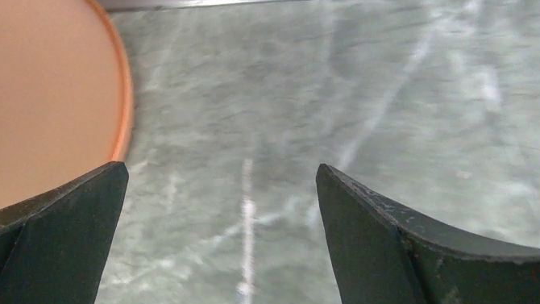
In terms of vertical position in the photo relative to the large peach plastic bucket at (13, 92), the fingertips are further down.
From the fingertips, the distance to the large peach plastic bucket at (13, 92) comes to 9.8 cm.
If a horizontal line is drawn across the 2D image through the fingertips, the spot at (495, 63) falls above it.
